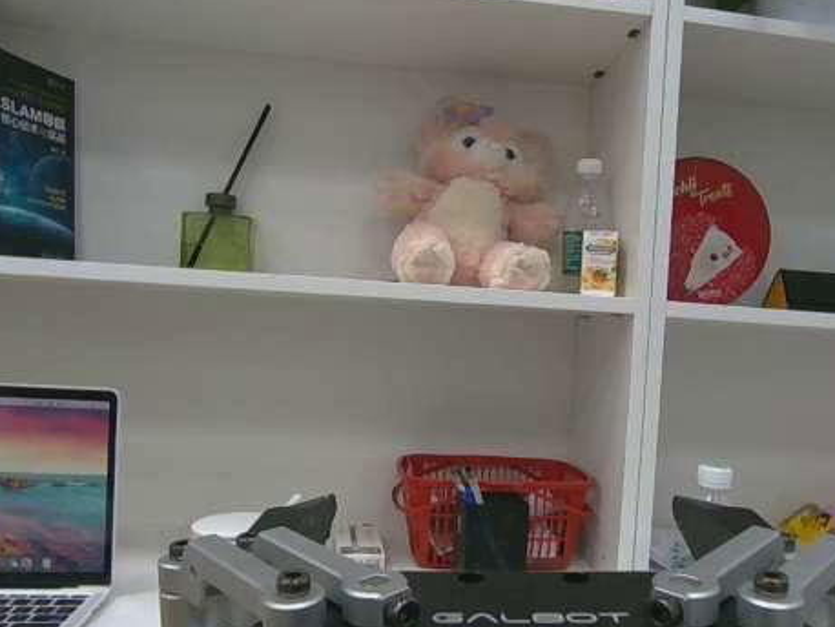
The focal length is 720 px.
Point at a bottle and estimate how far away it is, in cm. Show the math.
Location: (586, 214)
Endpoints: (566, 223), (611, 227)
Apparent size = sqrt((611 - 566)^2 + (227 - 223)^2) = 45 px
Actual size ≈ 5.8 cm
Distance = focal length * actual size / apparent size = 720 * 5.8 / 45 = 92.8 cm
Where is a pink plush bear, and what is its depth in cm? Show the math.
Location: (482, 223)
Endpoints: (379, 186), (541, 198)
Apparent size = sqrt((541 - 379)^2 + (198 - 186)^2) = 162 px
Actual size ≈ 22.1 cm
Distance = focal length * actual size / apparent size = 720 * 22.1 / 162 = 98.2 cm
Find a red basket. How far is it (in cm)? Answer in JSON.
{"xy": [555, 487], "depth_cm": 87.1}
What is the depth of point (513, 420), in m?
1.049
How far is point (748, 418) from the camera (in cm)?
109.6
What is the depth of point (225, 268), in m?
0.904
